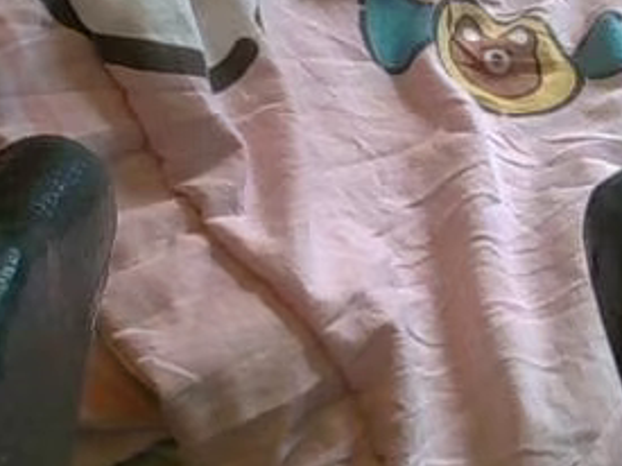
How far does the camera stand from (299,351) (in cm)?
28.7

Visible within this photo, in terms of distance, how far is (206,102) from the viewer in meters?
0.318

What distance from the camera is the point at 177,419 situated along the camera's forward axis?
0.896 feet

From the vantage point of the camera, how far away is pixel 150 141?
1.010ft

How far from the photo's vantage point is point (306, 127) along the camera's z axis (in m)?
0.351

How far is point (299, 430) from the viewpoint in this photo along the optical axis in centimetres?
28.4

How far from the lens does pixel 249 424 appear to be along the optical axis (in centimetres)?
27.9

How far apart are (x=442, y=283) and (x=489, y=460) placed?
0.211 ft

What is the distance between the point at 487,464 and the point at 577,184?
13.3 centimetres

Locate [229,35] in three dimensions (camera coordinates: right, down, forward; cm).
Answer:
(-3.2, -7.6, 34.5)

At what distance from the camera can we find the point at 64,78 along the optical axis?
0.962ft

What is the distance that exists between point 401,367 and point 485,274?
0.184 ft

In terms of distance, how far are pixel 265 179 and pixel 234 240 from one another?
0.105 feet

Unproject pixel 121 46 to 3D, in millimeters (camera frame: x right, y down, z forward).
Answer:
(-66, -64, 305)

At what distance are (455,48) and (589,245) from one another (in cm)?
32.0

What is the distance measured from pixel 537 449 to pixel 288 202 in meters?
0.113

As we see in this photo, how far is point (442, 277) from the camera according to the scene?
32.7cm

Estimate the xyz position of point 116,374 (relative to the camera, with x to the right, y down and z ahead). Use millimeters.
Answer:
(-60, 43, 280)
